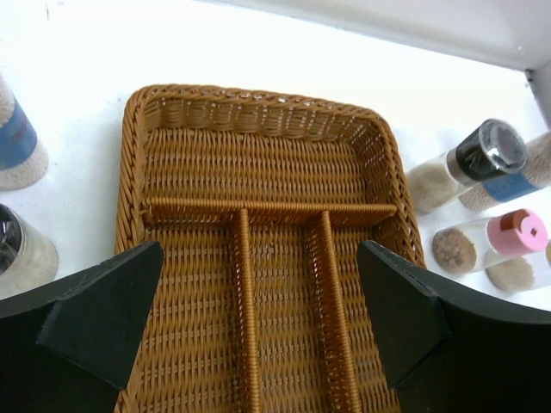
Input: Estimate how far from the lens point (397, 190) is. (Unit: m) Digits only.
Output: 0.368
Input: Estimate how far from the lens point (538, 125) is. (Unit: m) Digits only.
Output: 0.603
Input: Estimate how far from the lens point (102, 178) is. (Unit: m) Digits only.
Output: 0.338
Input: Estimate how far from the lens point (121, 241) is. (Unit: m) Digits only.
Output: 0.266
